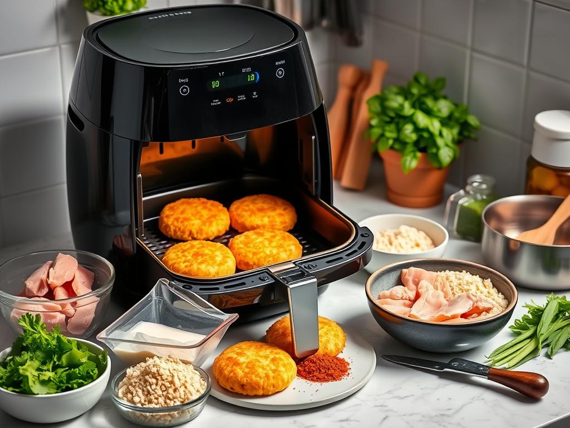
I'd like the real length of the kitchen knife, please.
0.5 ft
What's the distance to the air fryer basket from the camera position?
4.0 ft
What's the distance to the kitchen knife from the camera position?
4.0 ft
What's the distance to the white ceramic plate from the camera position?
4.0 ft
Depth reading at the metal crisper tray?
4.5 ft
